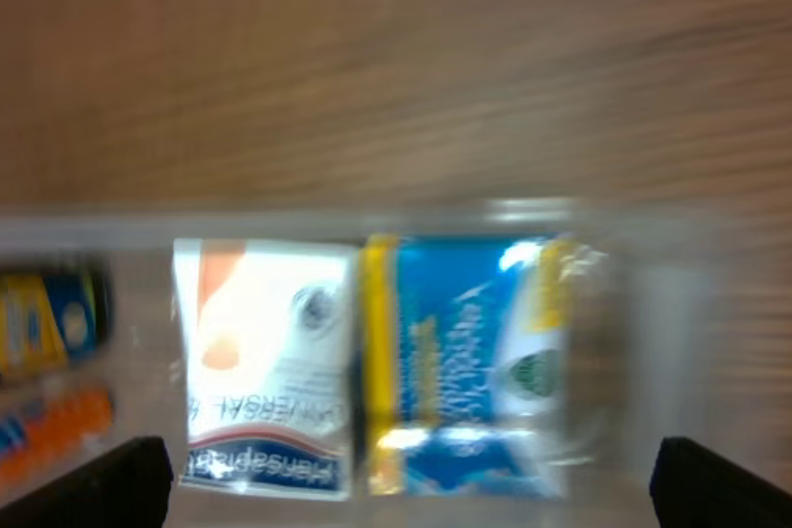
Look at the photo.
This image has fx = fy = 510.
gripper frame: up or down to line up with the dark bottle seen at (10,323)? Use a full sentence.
To aim directly at the dark bottle seen at (10,323), the end effector must shift, in its own frame, down.
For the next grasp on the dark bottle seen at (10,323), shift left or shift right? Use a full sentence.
Relative to my fingers, the dark bottle seen at (10,323) is on my left.
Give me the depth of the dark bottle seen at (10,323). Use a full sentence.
From where the picture was taken, the dark bottle seen at (10,323) is about 20.3 cm away.
